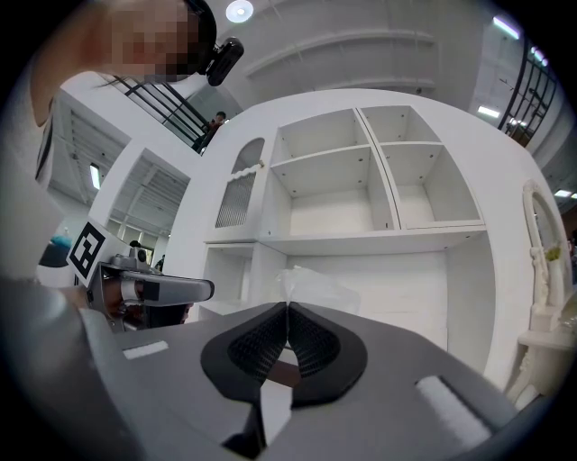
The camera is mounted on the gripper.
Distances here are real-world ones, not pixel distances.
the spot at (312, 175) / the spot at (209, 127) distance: 2.937 metres
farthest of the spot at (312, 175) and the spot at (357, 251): the spot at (312, 175)
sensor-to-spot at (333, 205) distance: 0.625 metres
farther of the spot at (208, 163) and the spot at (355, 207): the spot at (208, 163)
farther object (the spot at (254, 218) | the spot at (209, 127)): the spot at (209, 127)
